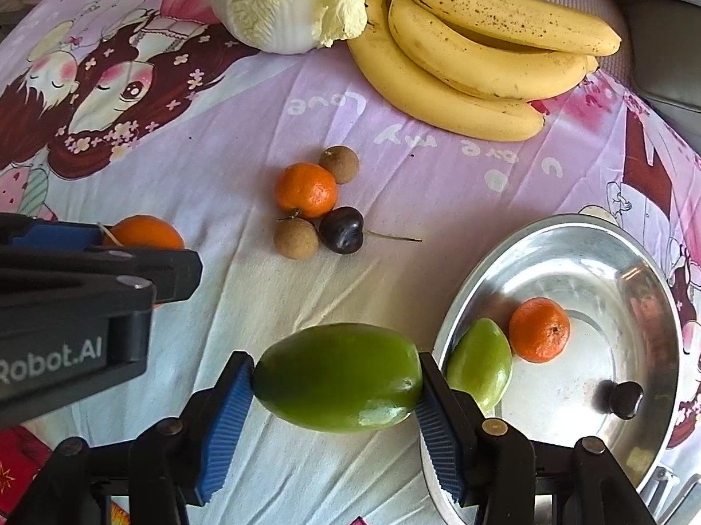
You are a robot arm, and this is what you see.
(1) Suppose both were swapped for identical balls at the same spots. Which ball would appear larger, the green oblong fruit at (344,375) or the dark cherry at (341,225)?
Solution: the green oblong fruit
(2) If this scene were split into depth-ordered layers for compositing, would the layer for the green oblong fruit at (344,375) sit below the layer for the dark cherry at (341,225)?
Solution: no
